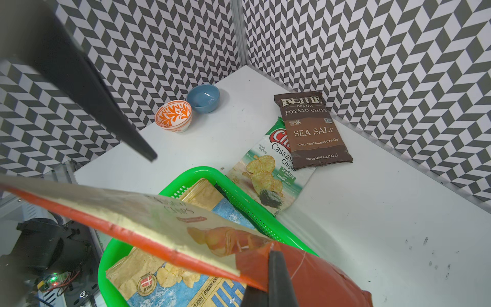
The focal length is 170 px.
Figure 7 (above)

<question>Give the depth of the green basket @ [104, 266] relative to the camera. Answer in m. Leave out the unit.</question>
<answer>0.303</answer>
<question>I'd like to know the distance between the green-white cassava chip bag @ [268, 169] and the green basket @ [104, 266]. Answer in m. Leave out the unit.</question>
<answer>0.382</answer>
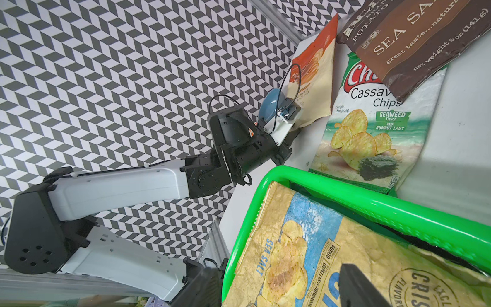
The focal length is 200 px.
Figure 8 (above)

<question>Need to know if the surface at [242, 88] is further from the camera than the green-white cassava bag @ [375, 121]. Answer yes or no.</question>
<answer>yes</answer>
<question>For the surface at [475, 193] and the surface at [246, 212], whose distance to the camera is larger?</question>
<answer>surface at [246, 212]</answer>
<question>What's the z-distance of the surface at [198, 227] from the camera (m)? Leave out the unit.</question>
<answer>0.753</answer>
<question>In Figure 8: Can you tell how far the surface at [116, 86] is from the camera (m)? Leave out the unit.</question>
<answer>0.594</answer>
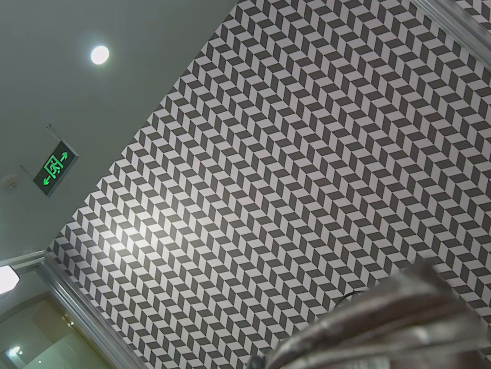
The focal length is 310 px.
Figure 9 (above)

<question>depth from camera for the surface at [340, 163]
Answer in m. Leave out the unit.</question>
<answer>0.638</answer>
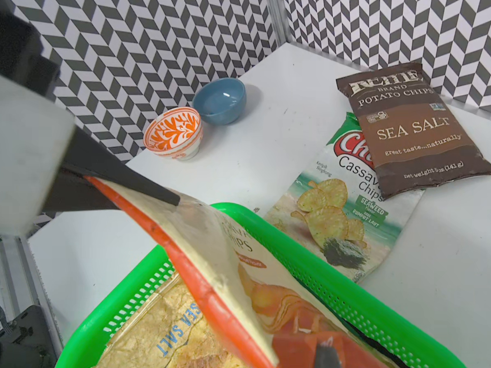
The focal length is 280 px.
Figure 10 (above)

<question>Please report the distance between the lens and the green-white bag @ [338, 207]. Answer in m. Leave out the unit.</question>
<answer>0.407</answer>
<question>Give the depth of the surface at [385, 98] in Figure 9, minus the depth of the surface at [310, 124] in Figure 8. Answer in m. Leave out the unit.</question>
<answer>0.178</answer>
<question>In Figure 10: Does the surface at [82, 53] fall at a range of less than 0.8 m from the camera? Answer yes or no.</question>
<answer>yes</answer>
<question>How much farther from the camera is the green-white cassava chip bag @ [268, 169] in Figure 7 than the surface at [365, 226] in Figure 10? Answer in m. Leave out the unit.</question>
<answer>0.108</answer>
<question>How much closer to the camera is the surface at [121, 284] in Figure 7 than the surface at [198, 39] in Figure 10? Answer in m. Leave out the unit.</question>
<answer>0.376</answer>
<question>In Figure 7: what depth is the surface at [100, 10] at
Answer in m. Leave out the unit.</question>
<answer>0.411</answer>
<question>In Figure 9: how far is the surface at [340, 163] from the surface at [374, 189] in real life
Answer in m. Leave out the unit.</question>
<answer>0.085</answer>
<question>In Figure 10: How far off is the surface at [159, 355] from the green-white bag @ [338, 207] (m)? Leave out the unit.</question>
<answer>0.289</answer>
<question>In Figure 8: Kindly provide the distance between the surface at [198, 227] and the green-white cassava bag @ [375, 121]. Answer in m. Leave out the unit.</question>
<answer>0.667</answer>
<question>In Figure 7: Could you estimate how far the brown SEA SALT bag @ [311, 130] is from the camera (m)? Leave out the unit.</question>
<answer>0.507</answer>
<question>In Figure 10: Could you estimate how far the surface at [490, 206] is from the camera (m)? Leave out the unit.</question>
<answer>0.330</answer>
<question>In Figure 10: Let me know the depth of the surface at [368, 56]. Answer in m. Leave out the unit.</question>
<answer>0.557</answer>
